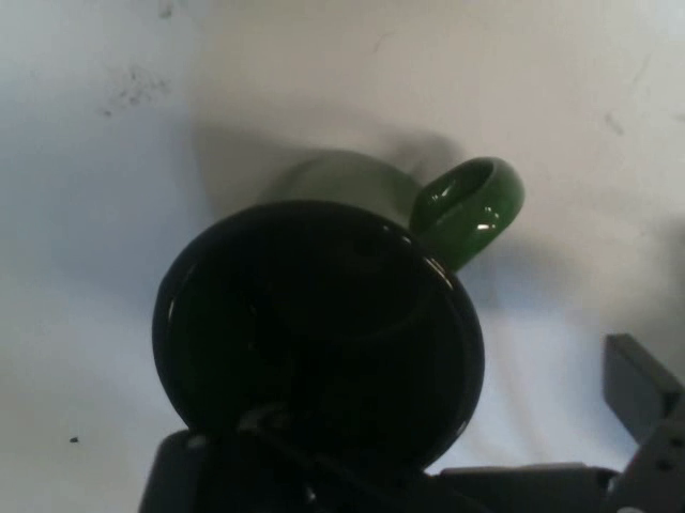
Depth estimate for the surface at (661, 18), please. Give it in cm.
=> 20 cm
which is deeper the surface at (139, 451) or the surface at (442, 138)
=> the surface at (139, 451)
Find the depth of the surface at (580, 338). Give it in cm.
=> 25 cm
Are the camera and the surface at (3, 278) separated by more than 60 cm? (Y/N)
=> N
